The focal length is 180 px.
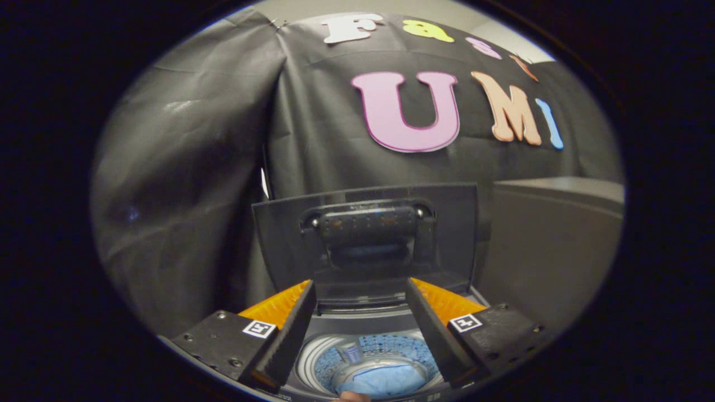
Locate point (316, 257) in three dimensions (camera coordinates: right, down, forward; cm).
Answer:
(-7.1, 8.7, 26.6)

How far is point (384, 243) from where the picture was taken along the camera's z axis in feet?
0.814

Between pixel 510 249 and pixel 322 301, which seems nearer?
pixel 510 249

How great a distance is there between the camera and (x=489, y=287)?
0.877 ft

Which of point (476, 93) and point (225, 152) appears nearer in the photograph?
point (225, 152)

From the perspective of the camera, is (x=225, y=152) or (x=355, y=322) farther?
(x=225, y=152)

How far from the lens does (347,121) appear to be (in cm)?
44.0

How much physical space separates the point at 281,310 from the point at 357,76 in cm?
59.7

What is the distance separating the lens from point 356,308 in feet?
0.889

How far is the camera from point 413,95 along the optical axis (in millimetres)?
400

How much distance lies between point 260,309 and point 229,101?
1.385ft

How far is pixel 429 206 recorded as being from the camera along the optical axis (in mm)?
244

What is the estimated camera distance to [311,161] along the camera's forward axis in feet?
1.509

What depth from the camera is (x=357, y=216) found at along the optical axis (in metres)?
0.233

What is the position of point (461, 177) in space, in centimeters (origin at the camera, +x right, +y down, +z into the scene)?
(28.0, -9.9, 45.6)

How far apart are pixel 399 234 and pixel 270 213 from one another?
190 millimetres

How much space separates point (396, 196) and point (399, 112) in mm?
331

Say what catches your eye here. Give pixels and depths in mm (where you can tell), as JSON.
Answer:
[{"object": "blue garment", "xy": [382, 385]}, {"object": "grey box", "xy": [553, 240]}, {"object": "washing machine lid", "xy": [366, 240], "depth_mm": 246}]
